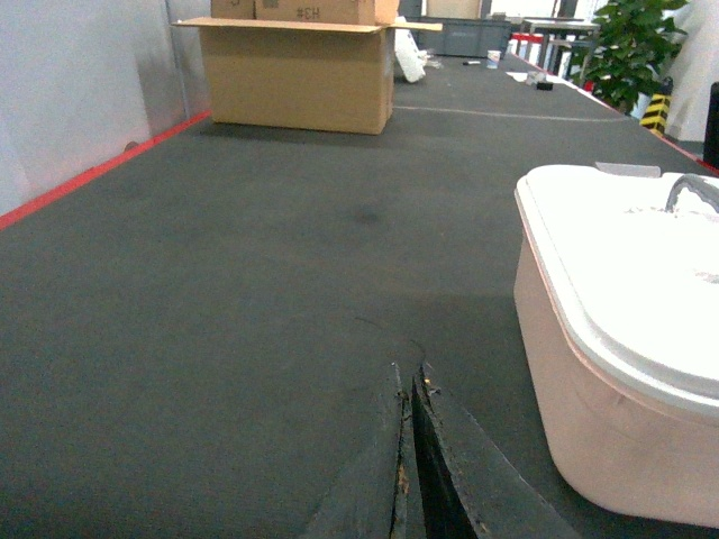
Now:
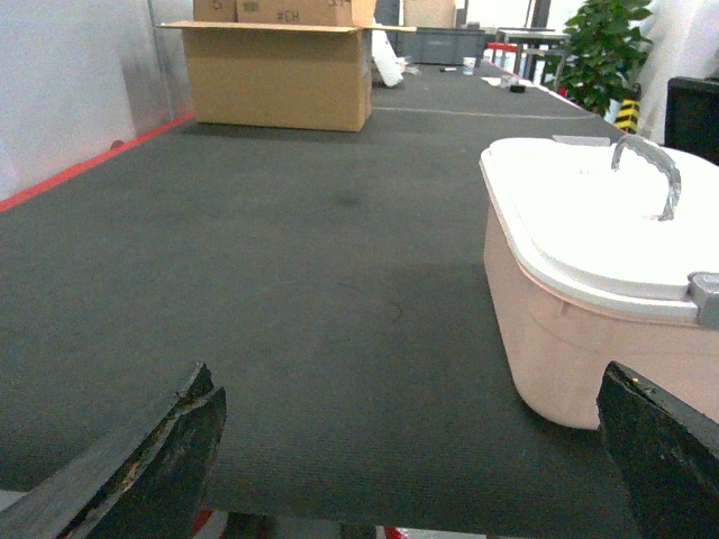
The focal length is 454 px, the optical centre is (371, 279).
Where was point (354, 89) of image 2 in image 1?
[375, 90]
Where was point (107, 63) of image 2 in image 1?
[122, 63]
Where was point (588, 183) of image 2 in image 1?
[639, 229]
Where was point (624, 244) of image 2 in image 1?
[692, 324]
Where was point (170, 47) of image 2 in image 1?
[187, 45]
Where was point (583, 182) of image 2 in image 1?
[634, 227]
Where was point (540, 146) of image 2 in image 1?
[584, 175]
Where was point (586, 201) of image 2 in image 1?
[641, 256]
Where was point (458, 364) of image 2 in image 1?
[486, 422]
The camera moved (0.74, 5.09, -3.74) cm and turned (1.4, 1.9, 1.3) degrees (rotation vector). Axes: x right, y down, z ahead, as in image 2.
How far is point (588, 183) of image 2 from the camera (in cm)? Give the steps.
In image 1: (639, 229)
Lens distortion: small
With the camera's turn undone = (639, 229) rotated by (-1.4, -1.9, -1.3) degrees = (617, 235)
Shift in y = 235 - 183 = 52 px
Pixels from centre = 235 - 279 = -44 px
Depth = (focal length · move down - pixels from centre · move ahead) / shift = (454 · 5.09 - (-44) · (-3.74)) / 52 = (2310.86 - 164.56) / 52 = 2146.3 / 52 = 41.3 cm
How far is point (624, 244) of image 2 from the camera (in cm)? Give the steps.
In image 1: (692, 324)
Lens distortion: small
With the camera's turn undone = (692, 324) rotated by (-1.4, -1.9, -1.3) degrees = (672, 327)
Shift in y = 327 - 244 = 83 px
Pixels from centre = 327 - 279 = 48 px
Depth = (focal length · move down - pixels from centre · move ahead) / shift = (454 · 5.09 - 48 · (-3.74)) / 83 = (2310.86 - (-179.52)) / 83 = 2490.38 / 83 = 30.0 cm
